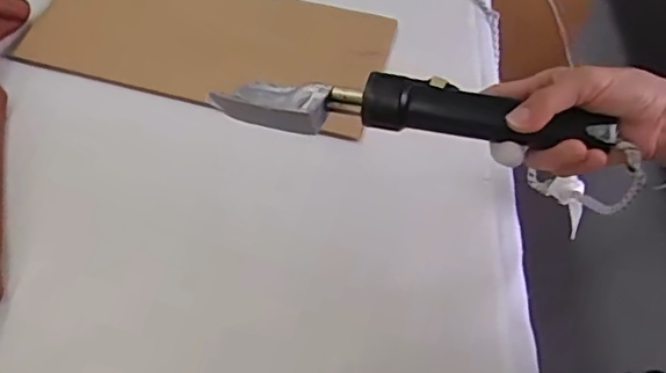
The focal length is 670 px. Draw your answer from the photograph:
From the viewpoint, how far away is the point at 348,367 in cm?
52.4

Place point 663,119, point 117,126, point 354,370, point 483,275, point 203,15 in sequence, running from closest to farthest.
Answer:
1. point 663,119
2. point 354,370
3. point 483,275
4. point 117,126
5. point 203,15

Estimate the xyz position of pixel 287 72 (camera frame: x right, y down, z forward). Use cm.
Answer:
(-5.3, -13.1, 76.7)

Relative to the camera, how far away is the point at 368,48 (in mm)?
756

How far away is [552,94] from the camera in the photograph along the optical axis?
41.8 cm

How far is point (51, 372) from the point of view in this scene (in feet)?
1.56

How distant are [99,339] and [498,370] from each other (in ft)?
1.00

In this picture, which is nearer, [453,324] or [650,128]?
[650,128]

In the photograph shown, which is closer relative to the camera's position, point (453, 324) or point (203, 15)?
point (453, 324)

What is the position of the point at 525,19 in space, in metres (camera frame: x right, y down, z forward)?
(0.438, -0.382, 1.524)

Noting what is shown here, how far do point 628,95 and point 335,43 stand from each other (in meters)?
0.40

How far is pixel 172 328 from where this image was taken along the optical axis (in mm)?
509

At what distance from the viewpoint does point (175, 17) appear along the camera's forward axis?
0.74 metres

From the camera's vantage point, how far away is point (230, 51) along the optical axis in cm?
75.2

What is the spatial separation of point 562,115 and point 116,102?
0.45 meters

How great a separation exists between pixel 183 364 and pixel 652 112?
0.37m

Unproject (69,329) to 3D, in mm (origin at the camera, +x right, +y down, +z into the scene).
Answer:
(-192, 104, 487)

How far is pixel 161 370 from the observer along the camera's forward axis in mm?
503

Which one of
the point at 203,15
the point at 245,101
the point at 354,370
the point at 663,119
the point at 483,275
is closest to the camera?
the point at 663,119

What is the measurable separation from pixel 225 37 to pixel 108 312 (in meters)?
0.36

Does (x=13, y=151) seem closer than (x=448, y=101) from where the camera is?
No

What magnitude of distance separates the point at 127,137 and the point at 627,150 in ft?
1.49

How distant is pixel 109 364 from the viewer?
49.0 cm
